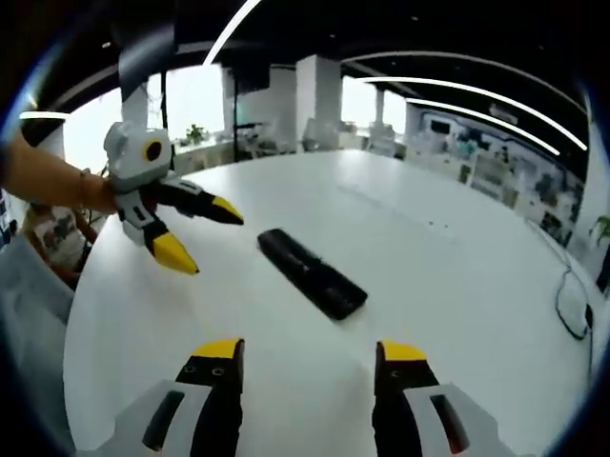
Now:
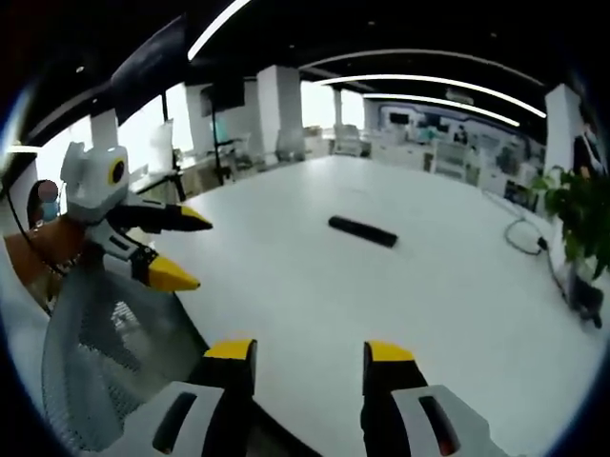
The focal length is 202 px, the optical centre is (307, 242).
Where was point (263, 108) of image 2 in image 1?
[299, 97]
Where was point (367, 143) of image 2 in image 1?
[402, 146]
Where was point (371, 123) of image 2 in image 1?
[411, 128]
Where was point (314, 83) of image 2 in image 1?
[356, 79]
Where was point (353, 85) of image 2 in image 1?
[396, 86]
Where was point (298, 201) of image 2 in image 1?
[258, 197]
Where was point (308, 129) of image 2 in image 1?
[343, 123]
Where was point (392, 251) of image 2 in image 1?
[340, 326]
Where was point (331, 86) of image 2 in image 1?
[374, 85]
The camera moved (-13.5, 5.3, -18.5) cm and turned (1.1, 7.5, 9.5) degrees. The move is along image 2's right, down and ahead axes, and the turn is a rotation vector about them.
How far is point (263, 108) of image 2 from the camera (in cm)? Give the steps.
Match in image 1: (299, 97)
Lens distortion: too large to triangulate
Depth ≈ 318.7 cm
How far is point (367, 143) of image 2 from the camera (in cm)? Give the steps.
Match in image 1: (402, 146)
Lens distortion: too large to triangulate
Depth ≈ 248.6 cm
